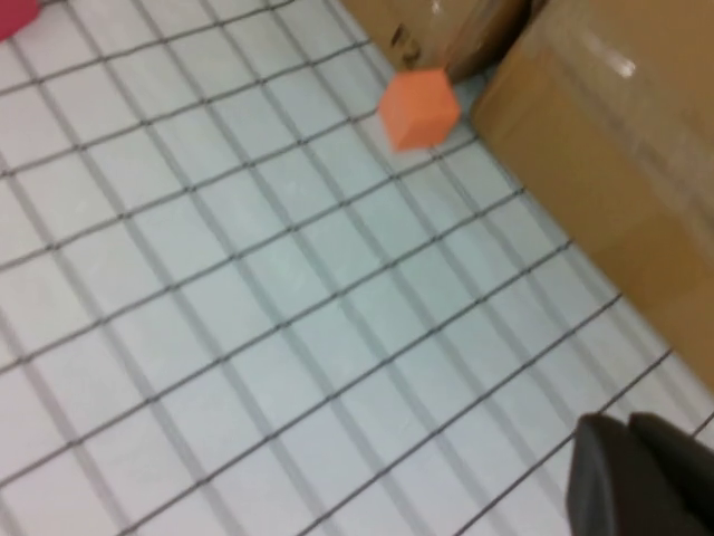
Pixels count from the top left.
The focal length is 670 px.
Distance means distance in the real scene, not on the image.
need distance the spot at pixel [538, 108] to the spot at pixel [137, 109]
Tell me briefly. Straight line: 0.230 metres.
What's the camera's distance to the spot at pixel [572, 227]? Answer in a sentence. The camera is 0.432 metres from the spot at pixel [572, 227].
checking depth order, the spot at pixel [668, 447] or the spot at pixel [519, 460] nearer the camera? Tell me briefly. Should be the spot at pixel [668, 447].
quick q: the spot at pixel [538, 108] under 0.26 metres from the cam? No.
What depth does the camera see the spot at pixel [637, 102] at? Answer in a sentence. The depth is 0.342 metres.
